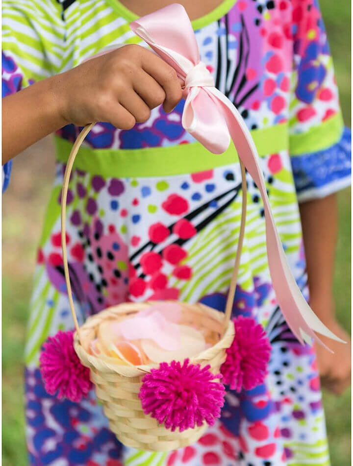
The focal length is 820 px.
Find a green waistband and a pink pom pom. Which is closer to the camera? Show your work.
Green waistband: pixel (166, 157), depth: about 75.5 cm
Pink pom pom: pixel (182, 395), depth: about 63.7 cm
Depths: 63.7 < 75.5
Closer: pink pom pom
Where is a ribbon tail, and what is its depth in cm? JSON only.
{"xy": [274, 244], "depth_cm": 68.2}
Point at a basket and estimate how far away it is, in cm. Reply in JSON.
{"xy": [130, 378], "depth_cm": 65.4}
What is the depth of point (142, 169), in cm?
76.0
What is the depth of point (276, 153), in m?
0.791
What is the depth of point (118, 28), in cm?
73.9
